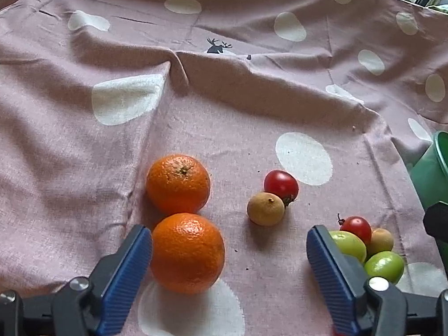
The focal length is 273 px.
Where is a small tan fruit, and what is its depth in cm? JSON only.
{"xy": [265, 210], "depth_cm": 19.2}
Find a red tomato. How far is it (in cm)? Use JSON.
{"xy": [281, 183], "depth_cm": 21.2}
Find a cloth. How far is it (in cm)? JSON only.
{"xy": [55, 136], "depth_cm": 18.2}
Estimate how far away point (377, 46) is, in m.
0.517
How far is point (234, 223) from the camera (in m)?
0.200
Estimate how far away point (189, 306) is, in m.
0.150
